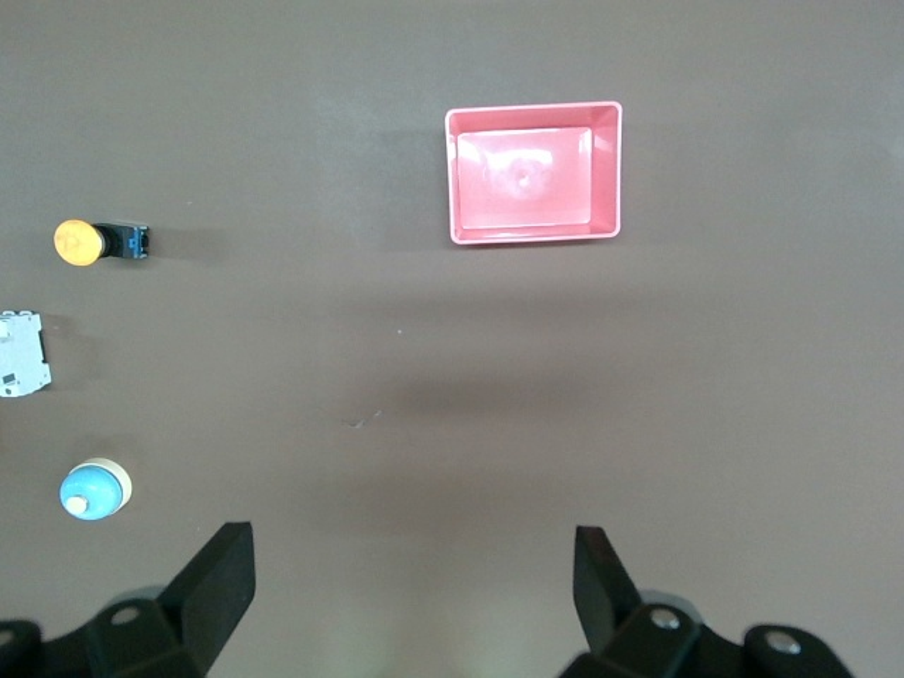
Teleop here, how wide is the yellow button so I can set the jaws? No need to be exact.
39 mm
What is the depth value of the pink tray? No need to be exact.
517 mm
